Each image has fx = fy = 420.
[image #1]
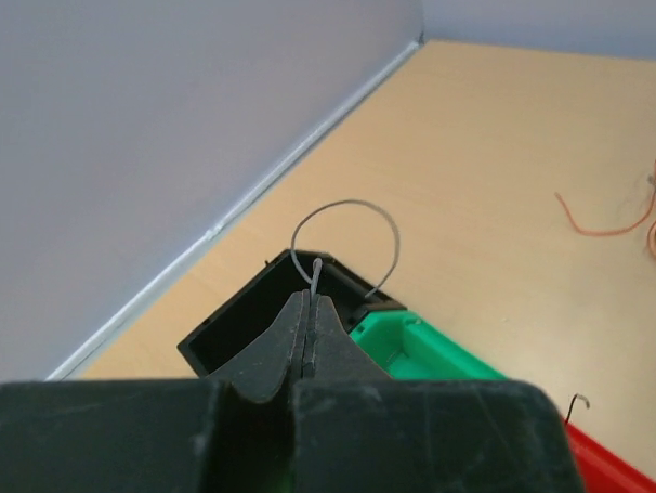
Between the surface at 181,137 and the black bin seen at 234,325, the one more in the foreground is the black bin seen at 234,325.
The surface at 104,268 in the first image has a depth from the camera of 51.6 cm.
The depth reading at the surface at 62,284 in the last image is 48.5 cm.
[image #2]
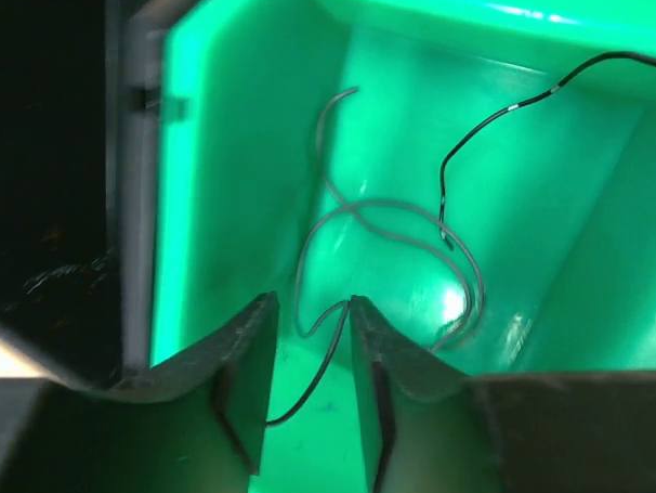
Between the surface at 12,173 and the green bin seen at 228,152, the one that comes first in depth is the green bin seen at 228,152.
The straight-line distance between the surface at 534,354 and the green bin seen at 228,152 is 13.0 cm.
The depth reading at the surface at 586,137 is 13.7 cm.
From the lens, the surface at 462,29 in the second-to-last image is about 74.3 cm away.
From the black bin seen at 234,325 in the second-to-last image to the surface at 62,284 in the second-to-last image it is 23.0 cm.
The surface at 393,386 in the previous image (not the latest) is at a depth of 3.4 cm.
